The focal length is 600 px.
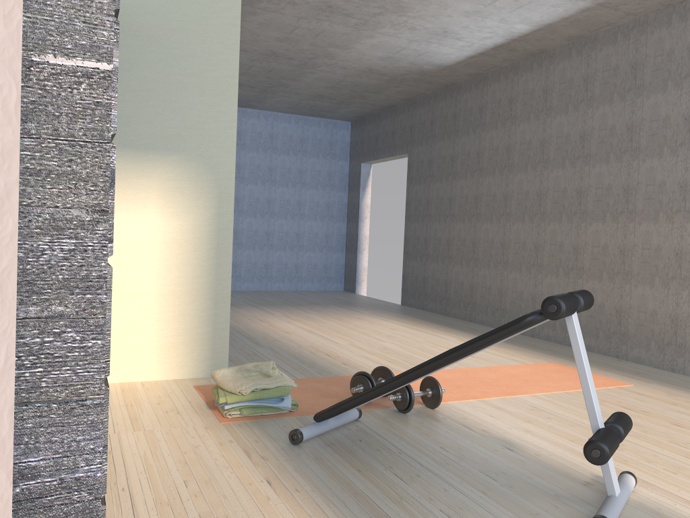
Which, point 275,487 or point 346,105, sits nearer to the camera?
point 275,487

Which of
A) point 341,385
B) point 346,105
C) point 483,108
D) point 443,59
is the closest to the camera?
point 341,385

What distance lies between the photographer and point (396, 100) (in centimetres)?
811

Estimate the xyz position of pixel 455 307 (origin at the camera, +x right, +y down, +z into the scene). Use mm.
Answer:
(1299, 565, 7003)

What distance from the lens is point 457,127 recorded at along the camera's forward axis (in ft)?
23.2

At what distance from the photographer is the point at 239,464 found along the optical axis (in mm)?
2357

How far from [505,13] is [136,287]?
141 inches

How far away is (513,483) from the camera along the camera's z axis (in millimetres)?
2284

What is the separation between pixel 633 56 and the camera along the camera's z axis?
15.9 ft

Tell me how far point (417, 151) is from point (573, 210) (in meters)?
2.88

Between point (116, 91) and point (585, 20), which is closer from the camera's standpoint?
point (116, 91)

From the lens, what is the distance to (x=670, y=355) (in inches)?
177

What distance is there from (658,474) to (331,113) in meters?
7.56

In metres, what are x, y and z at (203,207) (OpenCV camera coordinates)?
(-0.87, -0.31, 3.65)

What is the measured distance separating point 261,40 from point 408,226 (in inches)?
128

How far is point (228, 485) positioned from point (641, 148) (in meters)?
4.18

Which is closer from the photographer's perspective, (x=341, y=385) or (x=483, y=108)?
(x=341, y=385)

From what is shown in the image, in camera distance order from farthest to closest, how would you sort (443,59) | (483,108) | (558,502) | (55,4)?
(483,108), (443,59), (558,502), (55,4)

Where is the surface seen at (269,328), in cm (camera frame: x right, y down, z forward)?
(-72, 66, 567)

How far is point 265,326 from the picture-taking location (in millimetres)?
5784

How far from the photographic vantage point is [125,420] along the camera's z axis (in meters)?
2.83

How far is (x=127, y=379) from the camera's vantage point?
11.5 feet

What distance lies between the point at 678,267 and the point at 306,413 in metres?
3.11
